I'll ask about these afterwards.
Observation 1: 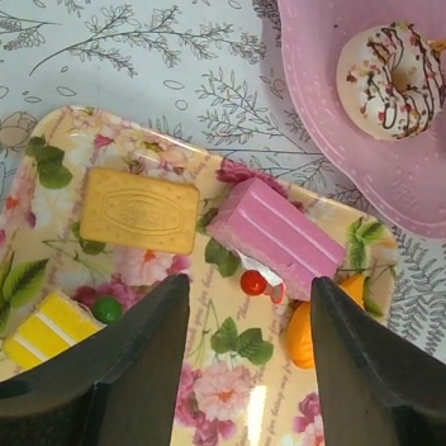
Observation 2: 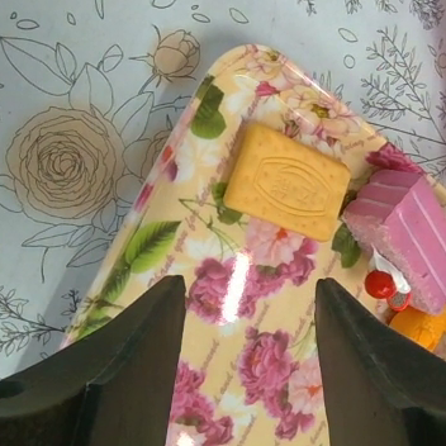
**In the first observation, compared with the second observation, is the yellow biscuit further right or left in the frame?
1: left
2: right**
1

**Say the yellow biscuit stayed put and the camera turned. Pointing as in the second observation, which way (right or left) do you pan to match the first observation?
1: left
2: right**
2

